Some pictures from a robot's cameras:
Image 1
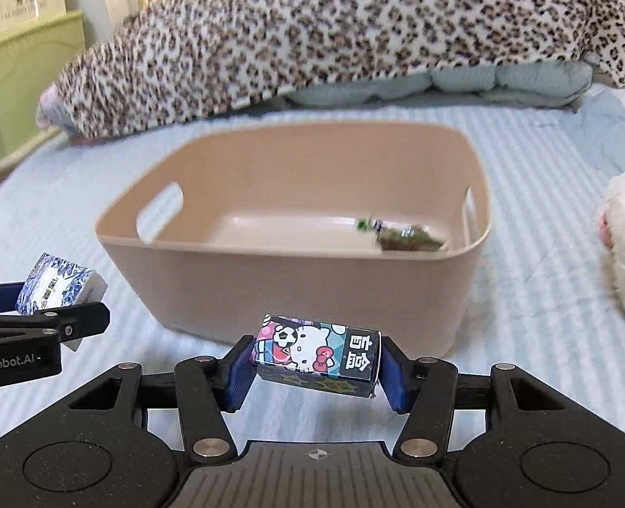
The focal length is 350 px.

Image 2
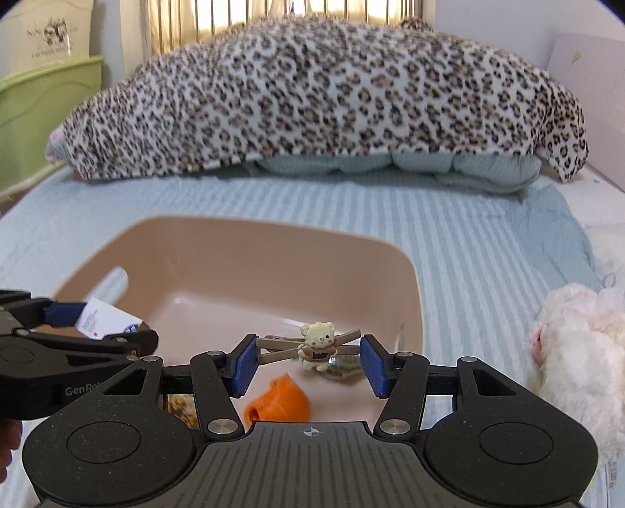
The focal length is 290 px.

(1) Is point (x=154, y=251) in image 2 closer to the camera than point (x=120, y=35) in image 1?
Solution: Yes.
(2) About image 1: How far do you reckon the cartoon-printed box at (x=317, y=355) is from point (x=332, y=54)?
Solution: 62.5cm.
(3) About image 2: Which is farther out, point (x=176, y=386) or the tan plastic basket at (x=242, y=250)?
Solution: The tan plastic basket at (x=242, y=250).
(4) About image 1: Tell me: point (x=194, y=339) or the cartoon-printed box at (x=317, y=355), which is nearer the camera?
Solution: The cartoon-printed box at (x=317, y=355).
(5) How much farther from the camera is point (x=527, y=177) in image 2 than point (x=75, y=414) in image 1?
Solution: 46.9cm.
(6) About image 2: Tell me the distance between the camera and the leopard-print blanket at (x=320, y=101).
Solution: 48.1cm.
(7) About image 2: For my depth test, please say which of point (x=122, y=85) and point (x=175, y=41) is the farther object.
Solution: Point (x=175, y=41).
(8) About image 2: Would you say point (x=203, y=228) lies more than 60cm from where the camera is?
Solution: No.
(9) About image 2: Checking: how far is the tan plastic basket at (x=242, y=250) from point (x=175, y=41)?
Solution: 183.5cm.
